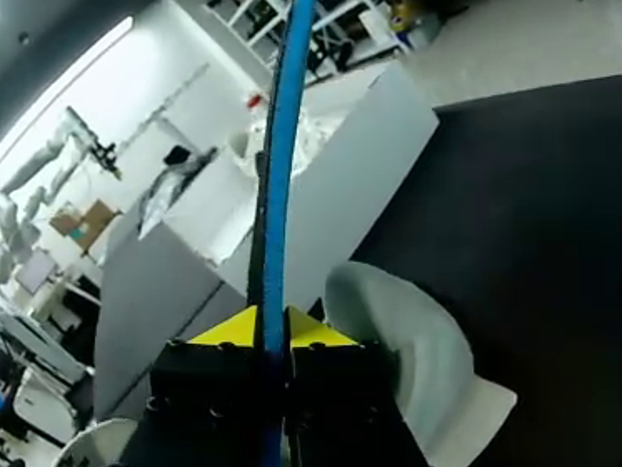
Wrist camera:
[INFO] farther target (pixel [85, 246], pixel [526, 59]): pixel [85, 246]
[INFO] pixel [471, 225] compared to pixel [260, 152], nearer: pixel [471, 225]
[INFO] Euclidean pixel [85, 246]–pixel [7, 311] (metres): 2.37
[INFO] est. distance pixel [117, 190] to pixel [260, 152] (metres): 4.05
